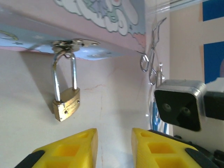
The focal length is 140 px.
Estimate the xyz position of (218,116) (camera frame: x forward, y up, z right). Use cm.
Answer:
(11.2, -2.7, 8.8)

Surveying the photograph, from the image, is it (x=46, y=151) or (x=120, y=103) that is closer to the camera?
(x=46, y=151)

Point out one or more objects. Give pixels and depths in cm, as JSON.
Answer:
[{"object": "padlock", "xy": [67, 105], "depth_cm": 13.3}]

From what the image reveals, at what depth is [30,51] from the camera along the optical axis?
0.401ft

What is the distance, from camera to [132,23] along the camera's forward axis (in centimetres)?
13.1

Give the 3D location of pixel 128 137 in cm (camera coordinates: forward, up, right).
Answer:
(27.0, -10.5, 3.1)

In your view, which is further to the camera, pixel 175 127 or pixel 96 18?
pixel 175 127

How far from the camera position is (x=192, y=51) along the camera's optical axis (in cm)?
62.9

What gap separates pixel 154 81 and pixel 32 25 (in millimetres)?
381

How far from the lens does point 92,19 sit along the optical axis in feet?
0.28

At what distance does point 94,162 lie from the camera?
0.263 feet

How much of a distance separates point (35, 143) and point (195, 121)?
5.75 inches

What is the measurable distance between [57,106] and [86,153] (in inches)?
2.92

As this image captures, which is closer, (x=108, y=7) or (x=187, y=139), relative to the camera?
(x=108, y=7)

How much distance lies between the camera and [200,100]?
0.371 feet

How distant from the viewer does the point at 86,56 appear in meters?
0.16

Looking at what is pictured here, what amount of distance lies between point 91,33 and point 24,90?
0.08 metres

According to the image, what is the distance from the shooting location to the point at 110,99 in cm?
22.6
